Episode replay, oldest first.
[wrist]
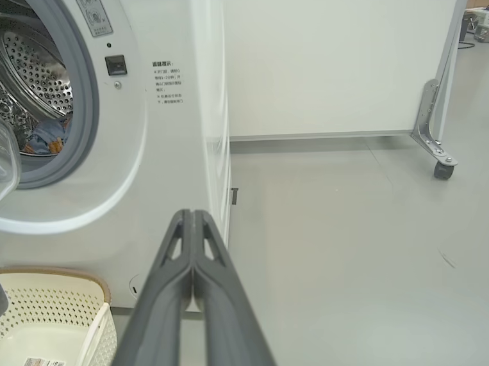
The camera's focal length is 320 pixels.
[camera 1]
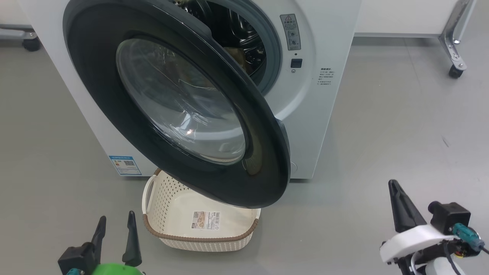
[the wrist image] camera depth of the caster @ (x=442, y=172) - 949 mm
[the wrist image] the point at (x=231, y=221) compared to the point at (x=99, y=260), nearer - The point at (x=99, y=260)
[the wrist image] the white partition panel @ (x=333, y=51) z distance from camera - 900 mm
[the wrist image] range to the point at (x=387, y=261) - 708 mm
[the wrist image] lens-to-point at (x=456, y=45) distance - 927 mm
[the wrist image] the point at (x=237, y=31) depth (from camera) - 849 mm
